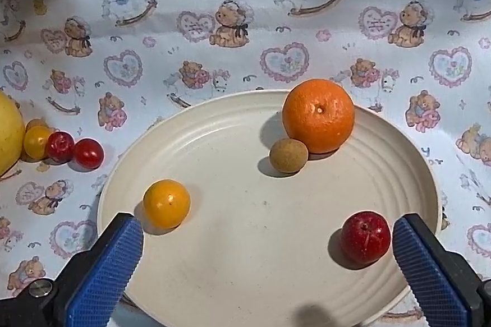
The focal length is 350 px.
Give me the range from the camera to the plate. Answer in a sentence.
The depth of the plate is 16 cm.
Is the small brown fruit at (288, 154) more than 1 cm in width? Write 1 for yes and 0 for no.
1
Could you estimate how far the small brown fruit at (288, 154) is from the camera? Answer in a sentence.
The z-distance from the camera to the small brown fruit at (288, 154) is 21 cm.
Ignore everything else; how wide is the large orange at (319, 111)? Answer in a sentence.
The large orange at (319, 111) has a width of 5 cm.
